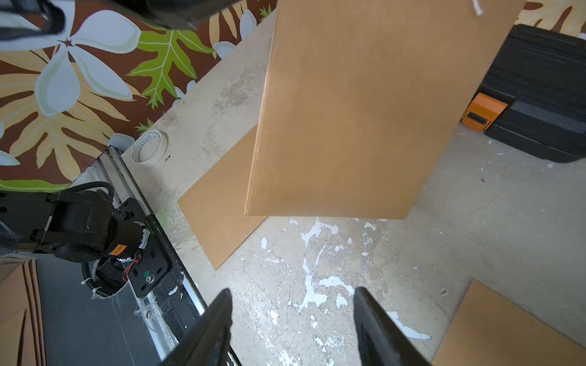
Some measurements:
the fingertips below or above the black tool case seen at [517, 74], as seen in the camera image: below
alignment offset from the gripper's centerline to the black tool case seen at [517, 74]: right: 12 in / up: 3 in
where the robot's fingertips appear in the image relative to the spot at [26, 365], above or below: above
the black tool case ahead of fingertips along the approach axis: 10 in
